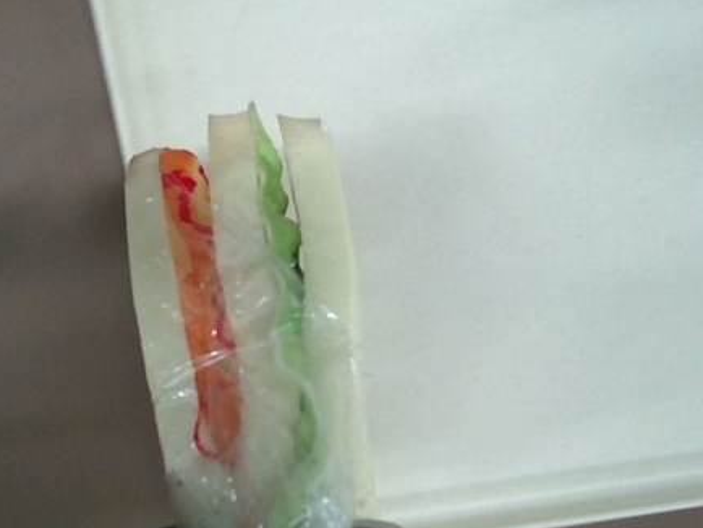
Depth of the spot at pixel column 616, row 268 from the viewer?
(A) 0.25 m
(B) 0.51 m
A
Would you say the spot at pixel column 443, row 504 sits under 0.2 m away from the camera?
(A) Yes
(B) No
B
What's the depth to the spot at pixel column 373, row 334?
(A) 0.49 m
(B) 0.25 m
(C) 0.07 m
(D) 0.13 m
B
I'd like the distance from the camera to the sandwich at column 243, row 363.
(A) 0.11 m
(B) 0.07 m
A
